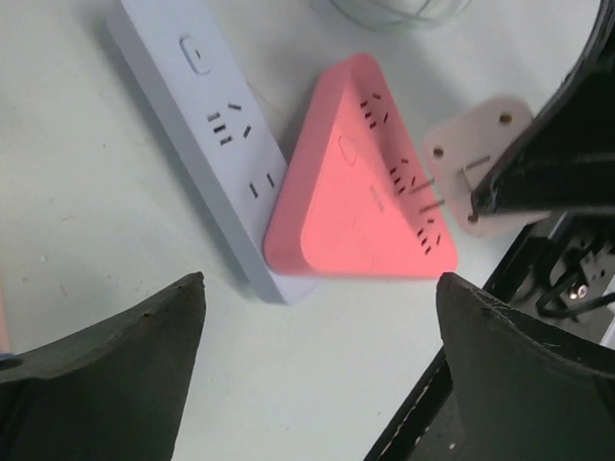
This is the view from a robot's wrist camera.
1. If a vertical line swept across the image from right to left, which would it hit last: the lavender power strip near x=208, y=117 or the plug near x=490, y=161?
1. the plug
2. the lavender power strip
2.
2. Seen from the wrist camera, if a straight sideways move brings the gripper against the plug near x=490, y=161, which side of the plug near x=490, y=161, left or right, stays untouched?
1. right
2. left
1.
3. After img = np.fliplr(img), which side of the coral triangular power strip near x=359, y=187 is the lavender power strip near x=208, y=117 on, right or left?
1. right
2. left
1.
